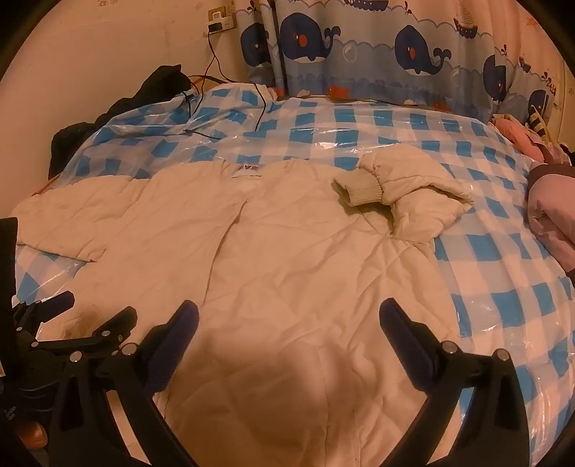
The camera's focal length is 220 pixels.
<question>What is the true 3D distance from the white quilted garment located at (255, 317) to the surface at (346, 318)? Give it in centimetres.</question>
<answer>This photo doesn't show any white quilted garment.</answer>
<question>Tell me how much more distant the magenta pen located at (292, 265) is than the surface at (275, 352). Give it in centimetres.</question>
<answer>I can't answer that: there isn't a magenta pen in the photo.</answer>
<question>Give a pixel on the blue-checked plastic sheet, and its distance along the optical axis in centimetres.</question>
<answer>(395, 126), 49.6 cm</answer>
<question>The surface at (275, 75) nearer to the lens than the surface at (435, 195)? Write 1 for yes and 0 for no.</question>
<answer>0</answer>
